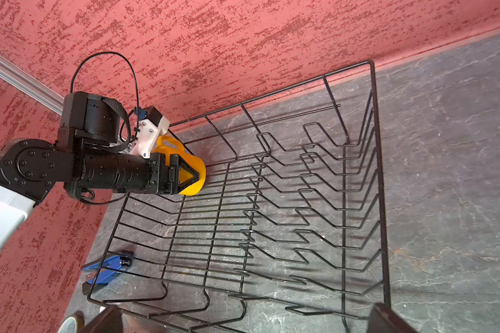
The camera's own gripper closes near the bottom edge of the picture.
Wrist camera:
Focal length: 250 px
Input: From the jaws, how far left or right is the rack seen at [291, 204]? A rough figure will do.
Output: I'd say 4 inches right.
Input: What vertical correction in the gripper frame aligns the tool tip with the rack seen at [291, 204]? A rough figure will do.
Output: You'd move 6 inches down.
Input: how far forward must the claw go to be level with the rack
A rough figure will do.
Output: 12 inches or so.
